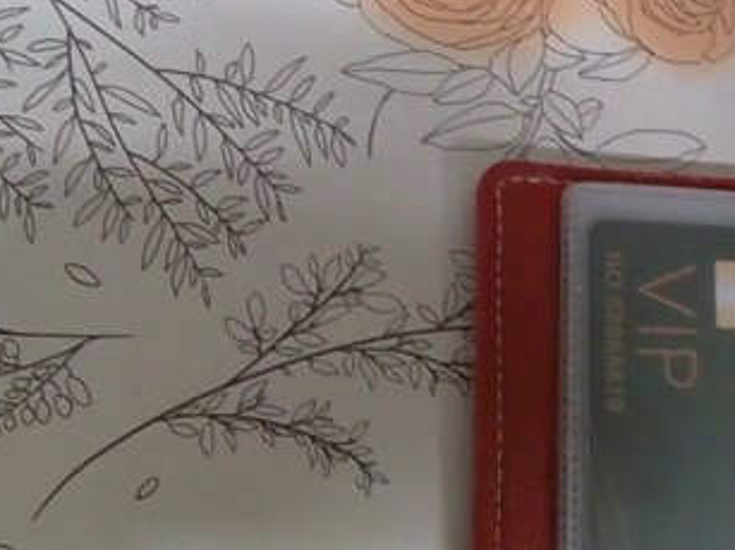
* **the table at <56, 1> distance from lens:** 149 millimeters
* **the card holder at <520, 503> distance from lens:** 142 millimeters
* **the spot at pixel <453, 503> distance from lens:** 148 millimeters
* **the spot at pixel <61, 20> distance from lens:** 148 millimeters
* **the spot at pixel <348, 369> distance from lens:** 148 millimeters
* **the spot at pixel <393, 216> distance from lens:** 152 millimeters
